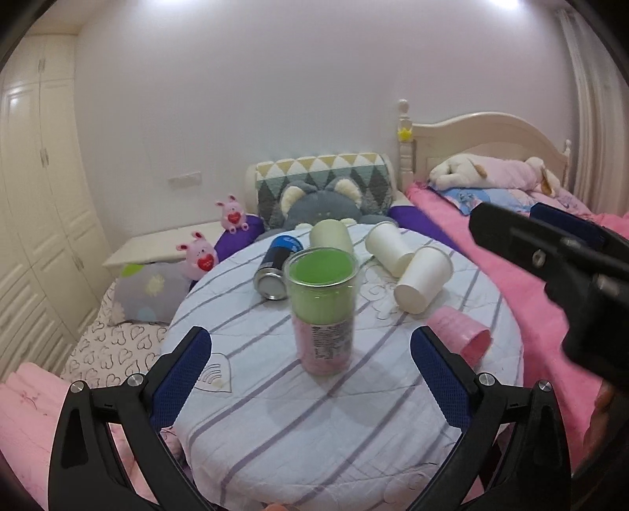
In terms of distance from the camera, does the round striped table seen at (314, 432) exceed the blue can seen at (277, 263)?
=> no
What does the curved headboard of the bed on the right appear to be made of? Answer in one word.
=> Wood
How far off is the round striped table seen at (314, 432) from the surface at (114, 318)? Use inches. Number only.
=> 49.4
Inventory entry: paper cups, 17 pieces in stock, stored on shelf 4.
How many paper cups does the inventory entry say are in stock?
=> 17 pieces
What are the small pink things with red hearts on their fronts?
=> Toy pigs
Is it the case that the pale green cup seen at (330, 235) lies farther from the camera than the pink cup seen at (460, 338)?
=> yes
depth check: the surface at (346, 424) vs the surface at (371, 189), which is farther
=> surface at (371, 189)
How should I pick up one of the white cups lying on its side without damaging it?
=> Grip it gently around the middle so its thin wall doesn't get crushed.
